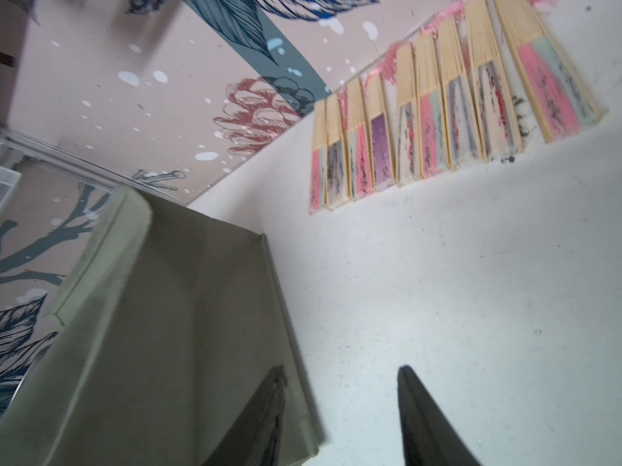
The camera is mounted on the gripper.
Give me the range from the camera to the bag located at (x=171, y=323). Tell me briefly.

Roughly 270 mm from the viewpoint.

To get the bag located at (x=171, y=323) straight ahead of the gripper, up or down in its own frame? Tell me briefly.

It's down.

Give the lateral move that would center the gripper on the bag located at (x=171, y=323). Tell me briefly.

I'd say 175 mm to the left.

